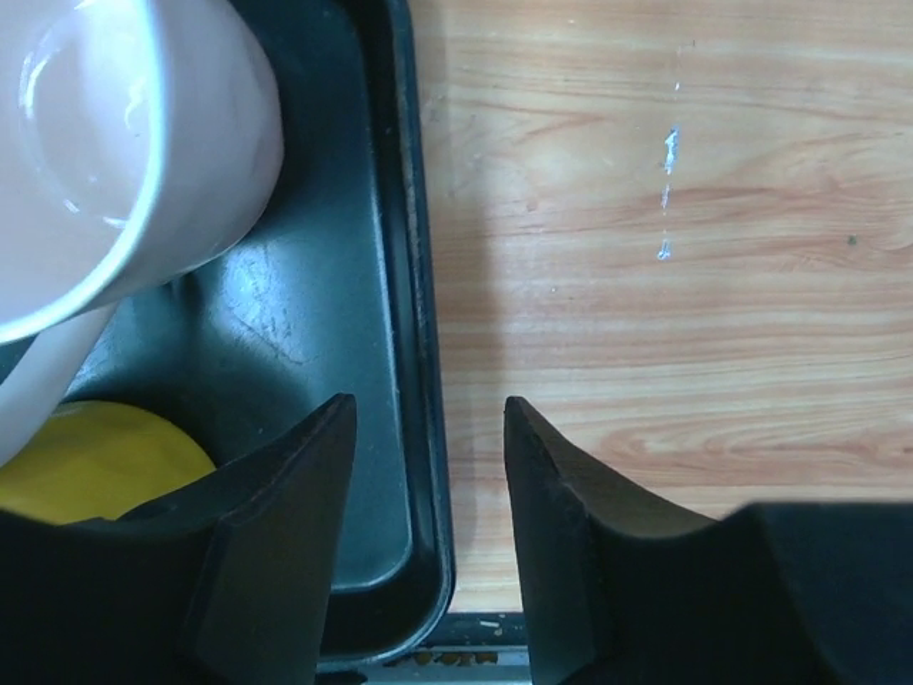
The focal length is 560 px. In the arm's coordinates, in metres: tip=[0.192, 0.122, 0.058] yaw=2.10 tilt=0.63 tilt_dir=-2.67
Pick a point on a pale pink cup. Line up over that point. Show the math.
Pale pink cup: at (169, 72)
Going straight down, the gripper lands at: (428, 374)
Offset right in the image ≈ -0.040 m
Offset up in the image ≈ 0.074 m
Image right, in the arm's axes = (cos(yaw), sin(yaw)) = (cos(2.10), sin(2.10)) = (-0.505, 0.863)
Image up, in the arm's axes = (-sin(yaw), cos(yaw)) = (-0.863, -0.505)
Move = offset right * image right + offset up * image up = -0.040 * (-0.505, 0.863) + 0.074 * (-0.863, -0.505) = (-0.044, -0.072) m
Goal = tip + move = (0.192, 0.122) + (-0.044, -0.072) = (0.148, 0.050) m
Distance to move = sqrt((-0.044)^2 + (-0.072)^2) = 0.084 m
Lined up to begin with (within 0.02 m)? 0.084 >= 0.02, so no
